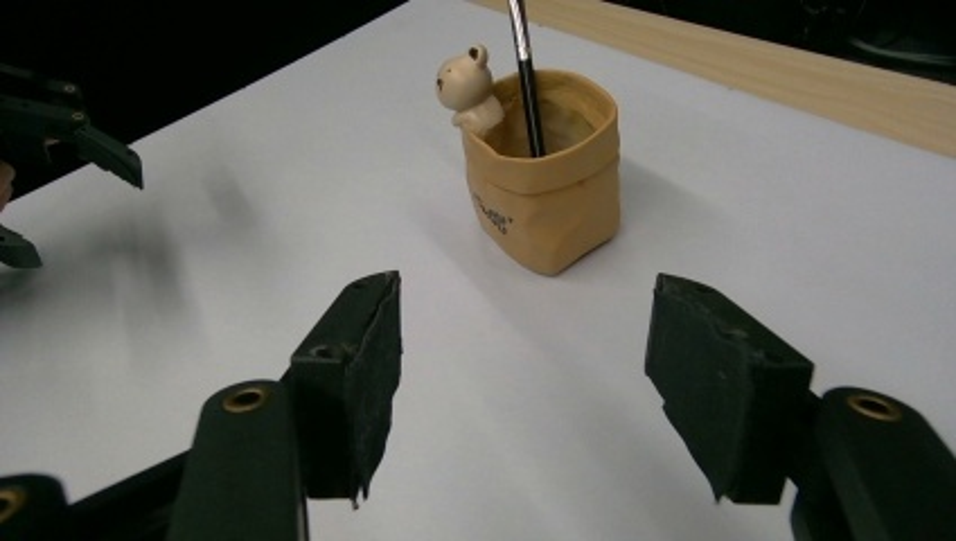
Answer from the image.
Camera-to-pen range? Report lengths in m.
Its depth is about 0.238 m.

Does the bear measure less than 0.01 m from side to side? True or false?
False

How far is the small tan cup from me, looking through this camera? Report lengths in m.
Roughly 0.219 m from the viewpoint.

